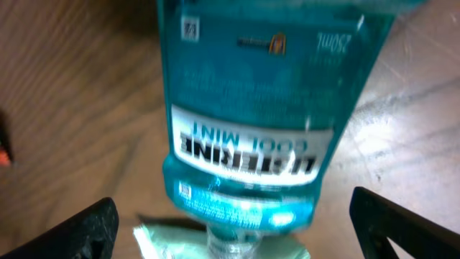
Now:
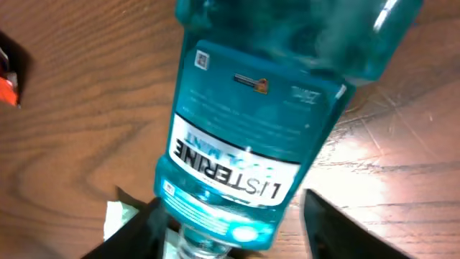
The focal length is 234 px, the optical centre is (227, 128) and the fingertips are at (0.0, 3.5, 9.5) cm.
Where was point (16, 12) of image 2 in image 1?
out of view
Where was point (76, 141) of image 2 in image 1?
[82, 178]
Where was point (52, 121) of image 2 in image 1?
[51, 166]
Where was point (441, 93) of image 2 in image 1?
out of view
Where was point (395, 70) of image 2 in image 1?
out of view
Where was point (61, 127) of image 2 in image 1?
[62, 170]
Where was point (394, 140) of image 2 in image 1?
[415, 61]
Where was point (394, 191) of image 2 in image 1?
[430, 118]
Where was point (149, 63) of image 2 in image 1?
[117, 75]
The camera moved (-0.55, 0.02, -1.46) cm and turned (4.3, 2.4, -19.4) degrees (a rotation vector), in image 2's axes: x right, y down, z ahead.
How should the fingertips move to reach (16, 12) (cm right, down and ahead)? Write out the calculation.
In image 1: out of view, so can't triangulate
Depth ≈ 14.8 cm
Right of the camera ≈ -13.5 cm
Down from the camera ≈ -7.4 cm
Offset = (right, down, depth) − fingertips = (-13.5, -7.4, 14.8) − (0.0, 3.5, 9.5) = (-13.5, -10.9, 5.3) cm
Between the fingers? no
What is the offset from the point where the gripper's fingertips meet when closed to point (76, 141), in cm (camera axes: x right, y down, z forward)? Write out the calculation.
In image 1: (82, 178)
Lens distortion: small
Without the rotation = (82, 178) rotated by (-4.3, -2.4, 19.4) degrees = (55, 143)
Parallax in x = 55 − 76 = -21 px
Pixels from centre = 55 − 227 = -172 px
Depth = (focal length × move right − pixels from centre × move ahead) ÷ parallax = (234 × (-0.55) − (-172) × (-1.46)) ÷ (-21) = (-128.7 − 251.12) ÷ (-21) = -379.82 ÷ (-21) = 18.1 cm
Right of the camera = (x − centre x) × depth ÷ focal length = (76 − 227) × 18.1 ÷ 234 = -11.7 cm
Down from the camera = (y − centre y) × depth ÷ focal length = (141 − 128) × 18.1 ÷ 234 = 1.0 cm
Offset = (right, down, depth) − fingertips = (-11.7, 1.0, 18.1) − (0.0, 3.5, 9.5) = (-11.7, -2.5, 8.6) cm
Between the fingers? no
